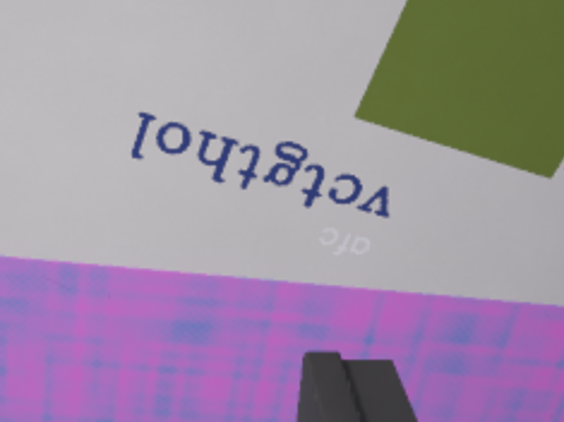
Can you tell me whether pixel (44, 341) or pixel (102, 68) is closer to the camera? Pixel (102, 68)
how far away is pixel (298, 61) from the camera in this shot About 18.8 centimetres
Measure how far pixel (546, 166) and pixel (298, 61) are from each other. About 7.4 centimetres
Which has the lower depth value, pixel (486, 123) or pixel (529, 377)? Pixel (486, 123)
